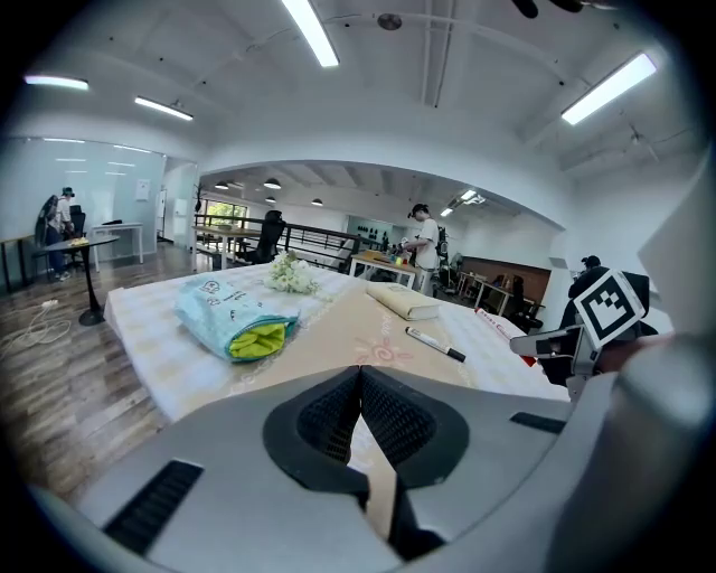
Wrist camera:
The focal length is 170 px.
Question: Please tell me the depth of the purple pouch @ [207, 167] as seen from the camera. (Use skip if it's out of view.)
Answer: skip

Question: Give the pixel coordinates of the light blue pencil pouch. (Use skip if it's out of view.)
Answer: [233, 316]

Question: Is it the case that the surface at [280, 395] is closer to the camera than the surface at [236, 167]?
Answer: Yes.

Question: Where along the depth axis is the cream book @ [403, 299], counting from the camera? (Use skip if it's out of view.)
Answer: 0.50 m.

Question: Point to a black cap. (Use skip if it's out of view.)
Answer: [455, 356]

